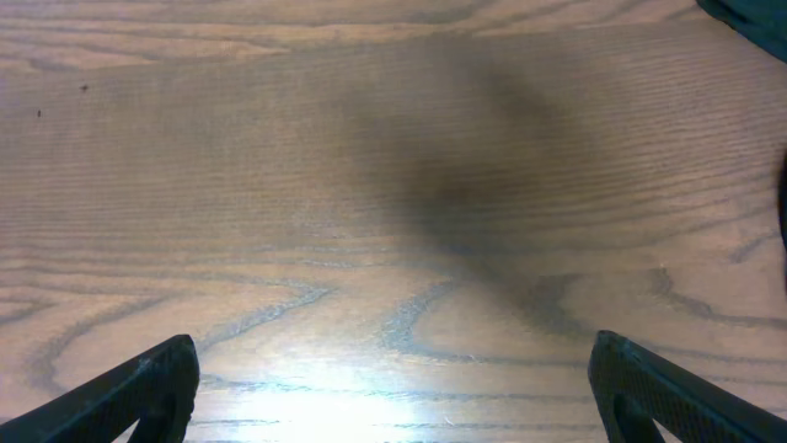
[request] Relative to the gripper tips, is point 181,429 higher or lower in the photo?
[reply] lower
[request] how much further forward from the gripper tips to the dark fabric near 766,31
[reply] 9.3 inches
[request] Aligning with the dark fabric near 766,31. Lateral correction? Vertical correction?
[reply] right: 10.3 inches, up: 3.0 inches
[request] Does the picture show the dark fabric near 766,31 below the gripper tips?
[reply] no
